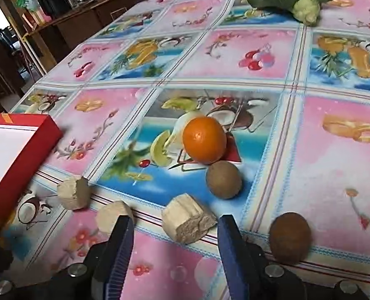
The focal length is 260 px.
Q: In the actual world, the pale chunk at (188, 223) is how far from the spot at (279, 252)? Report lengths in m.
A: 0.050 m
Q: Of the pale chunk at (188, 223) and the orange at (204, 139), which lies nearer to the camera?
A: the pale chunk
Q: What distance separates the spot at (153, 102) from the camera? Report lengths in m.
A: 0.257 m
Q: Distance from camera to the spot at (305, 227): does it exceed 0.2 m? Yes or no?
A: no
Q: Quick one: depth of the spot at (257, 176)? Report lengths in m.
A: 0.163 m
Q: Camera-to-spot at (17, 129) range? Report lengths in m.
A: 0.312 m
